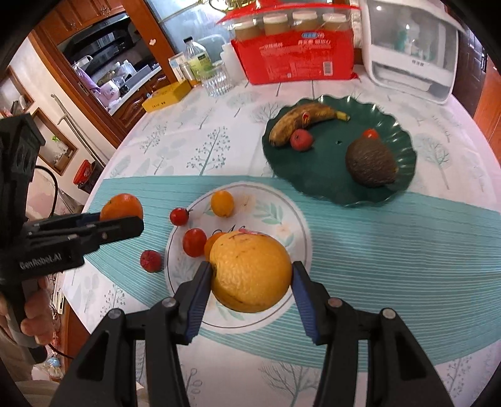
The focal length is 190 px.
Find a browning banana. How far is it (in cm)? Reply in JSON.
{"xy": [305, 121], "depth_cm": 26.9}
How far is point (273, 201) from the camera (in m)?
0.252
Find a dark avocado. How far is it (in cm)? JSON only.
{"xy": [371, 166], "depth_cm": 17.8}
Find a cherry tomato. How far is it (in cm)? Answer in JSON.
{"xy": [179, 216], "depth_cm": 26.1}
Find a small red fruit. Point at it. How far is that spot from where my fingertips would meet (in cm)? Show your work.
Where the fingertips would meet: pixel (252, 267), depth ≈ 12.9 cm
Small red fruit: pixel (301, 140), depth ≈ 25.0 cm
Ahead = object depth - fingertip depth = 25.0 - 12.9 = 12.1 cm
Right of the fingertips ≈ 7.0 cm
Down from the fingertips ≈ -14.2 cm
Total distance = √(ahead² + right² + down²) = √(12.1² + 7.0² + (-14.2)²) = 19.9 cm
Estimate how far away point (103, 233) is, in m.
0.110
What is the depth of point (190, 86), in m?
0.561
